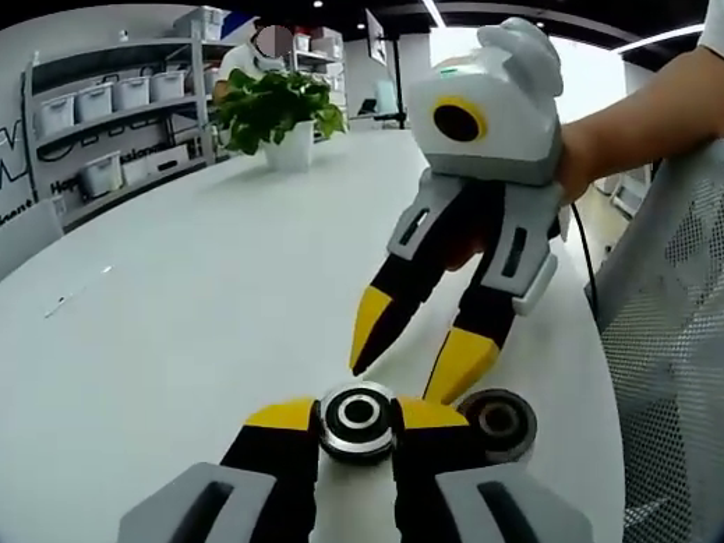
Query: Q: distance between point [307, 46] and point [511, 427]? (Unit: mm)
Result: Just about 4605 mm.
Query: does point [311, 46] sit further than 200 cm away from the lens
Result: Yes
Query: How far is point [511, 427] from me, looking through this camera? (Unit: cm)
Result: 10.8 cm, roughly.
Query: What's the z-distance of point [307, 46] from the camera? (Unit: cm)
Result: 325.8 cm.
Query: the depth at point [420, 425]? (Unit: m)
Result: Roughly 0.086 m.
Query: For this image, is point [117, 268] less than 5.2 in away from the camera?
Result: No
